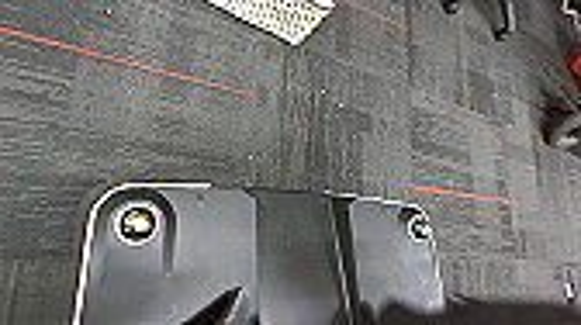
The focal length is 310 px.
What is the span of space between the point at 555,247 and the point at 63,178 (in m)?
2.021

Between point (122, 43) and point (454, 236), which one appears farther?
point (454, 236)

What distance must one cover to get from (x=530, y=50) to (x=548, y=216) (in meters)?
0.944

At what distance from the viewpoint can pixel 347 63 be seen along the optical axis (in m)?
1.031

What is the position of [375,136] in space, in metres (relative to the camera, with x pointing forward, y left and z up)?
(1.040, -0.298, 0.116)

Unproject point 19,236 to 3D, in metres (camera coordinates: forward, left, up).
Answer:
(0.552, 0.480, -0.118)

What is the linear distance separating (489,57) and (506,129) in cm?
36.6

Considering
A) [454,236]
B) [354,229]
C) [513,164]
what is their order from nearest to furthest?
[354,229] < [454,236] < [513,164]

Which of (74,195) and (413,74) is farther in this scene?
(413,74)

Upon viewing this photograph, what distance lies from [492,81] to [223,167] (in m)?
1.417

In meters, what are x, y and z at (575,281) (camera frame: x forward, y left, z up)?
(1.572, -1.479, -0.567)

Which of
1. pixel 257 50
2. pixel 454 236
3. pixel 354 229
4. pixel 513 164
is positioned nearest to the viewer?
pixel 354 229

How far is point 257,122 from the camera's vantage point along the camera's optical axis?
83.1 centimetres

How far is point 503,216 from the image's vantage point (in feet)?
4.382

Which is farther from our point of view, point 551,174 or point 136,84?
point 551,174

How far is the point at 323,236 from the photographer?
57.7 centimetres

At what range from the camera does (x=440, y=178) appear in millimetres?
1169

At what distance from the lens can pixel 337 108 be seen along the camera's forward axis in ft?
3.212

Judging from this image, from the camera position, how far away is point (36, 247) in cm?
56.0

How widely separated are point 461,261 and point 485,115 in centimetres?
68.8

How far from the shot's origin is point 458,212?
3.893 feet

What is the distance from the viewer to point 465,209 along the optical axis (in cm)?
121.2

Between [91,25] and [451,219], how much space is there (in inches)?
49.30
